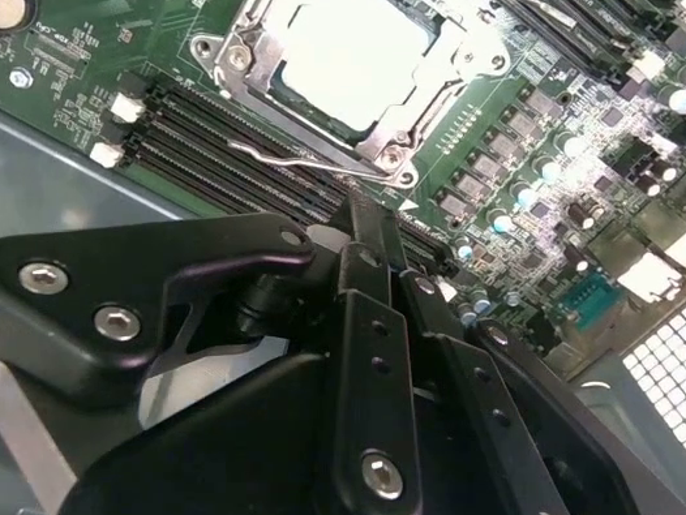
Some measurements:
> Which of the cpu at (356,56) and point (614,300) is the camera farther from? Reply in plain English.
The more distant is point (614,300).
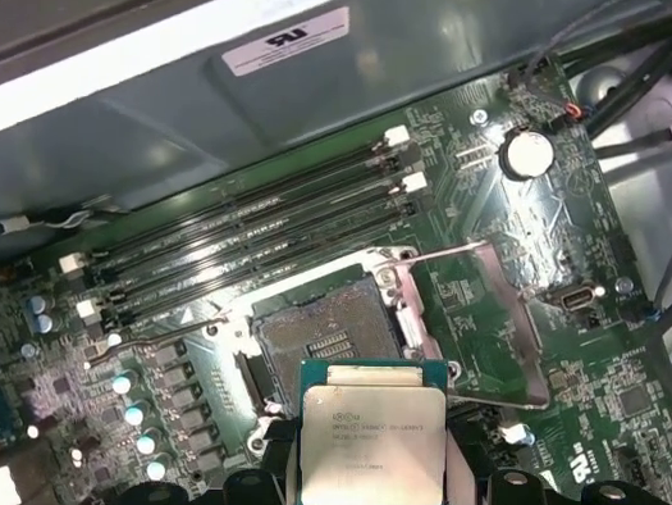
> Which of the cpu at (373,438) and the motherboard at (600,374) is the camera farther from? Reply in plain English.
The more distant is the motherboard.
